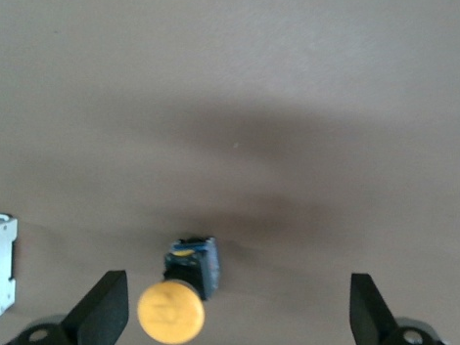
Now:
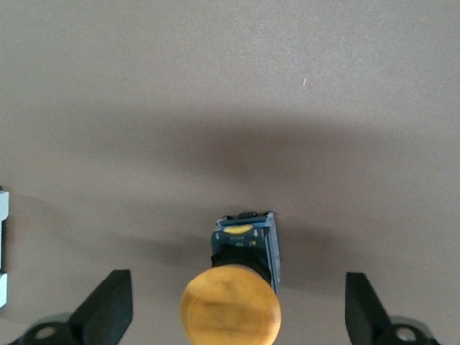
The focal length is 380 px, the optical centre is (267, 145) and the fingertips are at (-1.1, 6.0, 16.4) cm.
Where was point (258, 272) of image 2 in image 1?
[193, 285]
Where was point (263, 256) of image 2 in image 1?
[199, 273]
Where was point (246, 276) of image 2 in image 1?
[180, 289]
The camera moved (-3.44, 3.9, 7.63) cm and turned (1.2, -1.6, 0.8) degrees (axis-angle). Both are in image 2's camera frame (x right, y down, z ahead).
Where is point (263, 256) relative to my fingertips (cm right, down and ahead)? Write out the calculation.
In image 1: (199, 273)
Lens distortion: small
Corrected for the turn = (199, 273) rotated by (-1.2, 1.6, -0.8) degrees = (211, 282)
Shift in x = 211 - 263 = -52 px
Pixels from centre = 211 - 267 = -56 px
Depth = (focal length * move right - pixels from centre * move ahead) / shift = (380 * (-3.44) - (-56) * 7.63) / (-52) = (-1307.2 - (-427.28)) / (-52) = -879.92 / (-52) = 16.9 cm
Right of the camera = (x - centre x) * depth / focal length = (263 - 267) * 16.9 / 380 = -0.2 cm
Down from the camera = (y - centre y) * depth / focal length = (256 - 145) * 16.9 / 380 = 4.9 cm
Offset = (right, down, depth) - fingertips = (-0.2, 4.9, 16.9) - (-1.1, 6.0, 16.4) = (0.9, -1.1, 0.5) cm
Between the fingers? maybe
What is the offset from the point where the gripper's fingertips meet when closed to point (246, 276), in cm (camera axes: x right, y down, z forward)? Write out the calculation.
In image 1: (180, 289)
Lens distortion: small
Corrected for the turn = (180, 289) rotated by (-1.2, 1.6, -0.8) degrees = (193, 298)
Shift in x = 193 - 246 = -53 px
Pixels from centre = 193 - 267 = -74 px
Depth = (focal length * move right - pixels from centre * move ahead) / shift = (380 * (-3.44) - (-74) * 7.63) / (-53) = (-1307.2 - (-564.62)) / (-53) = -742.58 / (-53) = 14.0 cm
Right of the camera = (x - centre x) * depth / focal length = (246 - 267) * 14.0 / 380 = -0.8 cm
Down from the camera = (y - centre y) * depth / focal length = (276 - 145) * 14.0 / 380 = 4.8 cm
Offset = (right, down, depth) - fingertips = (-0.8, 4.8, 14.0) - (-1.1, 6.0, 16.4) = (0.3, -1.2, -2.4) cm
Between the fingers? maybe
